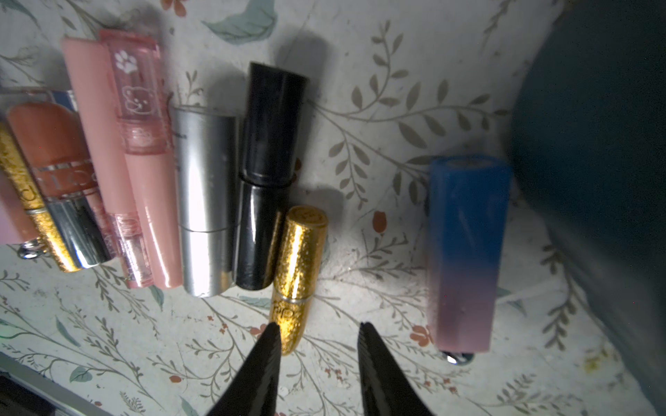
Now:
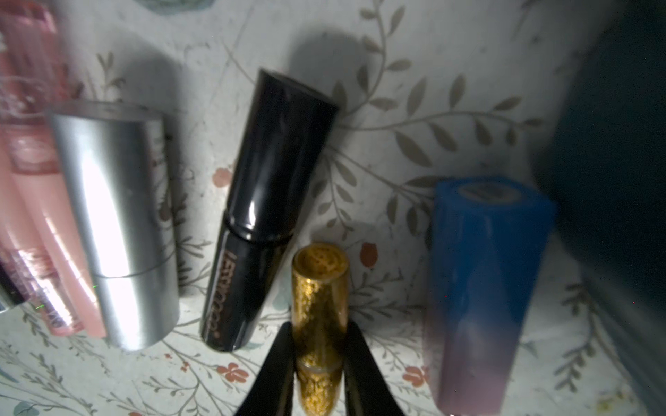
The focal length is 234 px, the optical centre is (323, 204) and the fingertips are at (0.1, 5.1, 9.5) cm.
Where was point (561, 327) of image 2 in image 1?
[543, 285]
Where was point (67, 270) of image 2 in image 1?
[148, 233]
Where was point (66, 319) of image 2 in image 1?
[141, 275]
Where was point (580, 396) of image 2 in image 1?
[568, 354]
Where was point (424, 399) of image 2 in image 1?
[430, 359]
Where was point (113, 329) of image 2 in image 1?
[188, 276]
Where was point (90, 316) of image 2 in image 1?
[159, 273]
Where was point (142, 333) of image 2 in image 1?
[210, 281]
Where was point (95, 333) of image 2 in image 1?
[163, 287]
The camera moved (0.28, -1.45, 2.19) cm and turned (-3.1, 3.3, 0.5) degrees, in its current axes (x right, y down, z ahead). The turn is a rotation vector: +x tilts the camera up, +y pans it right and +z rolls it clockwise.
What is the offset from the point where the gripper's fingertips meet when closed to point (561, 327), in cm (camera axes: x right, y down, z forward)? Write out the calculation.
In image 1: (543, 285)
Lens distortion: small
With the camera's turn undone = (543, 285) rotated by (3.1, -3.3, -0.5) degrees = (516, 266)
Shift in y = 266 - 327 = -61 px
Pixels from centre = 266 - 204 = 62 px
Depth = (focal length · move down - pixels from centre · move ahead) / shift = (234 · (-1.45) - 62 · 2.19) / (-61) = (-339.3 - 135.78) / (-61) = -475.08 / (-61) = 7.8 cm
Right of the camera ≈ 7.9 cm
Down from the camera ≈ 3.8 cm
From the fingertips = (right, down, depth) - fingertips = (7.9, 3.8, 7.8) - (0.1, 5.1, 9.5) = (7.8, -1.3, -1.7) cm
Between the fingers? no
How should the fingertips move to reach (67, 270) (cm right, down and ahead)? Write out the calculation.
In image 1: (148, 233)
Lens distortion: small
With the camera's turn undone = (148, 233) rotated by (3.1, -3.3, -0.5) degrees = (127, 223)
Shift in x = 127 - 67 = 60 px
Pixels from centre = 127 - 323 = -196 px
Depth = (focal length · move right - pixels from centre · move ahead) / shift = (234 · 0.28 - (-196) · 2.19) / 60 = (65.52 - (-429.24)) / 60 = 494.76 / 60 = 8.2 cm
Right of the camera = (x - centre x) · depth / focal length = (67 - 323) · 8.2 / 234 = -9.0 cm
Down from the camera = (y - centre y) · depth / focal length = (270 - 204) · 8.2 / 234 = 2.3 cm
From the fingertips = (right, down, depth) - fingertips = (-9.0, 2.3, 8.2) - (0.1, 5.1, 9.5) = (-9.1, -2.8, -1.3) cm
Between the fingers? no
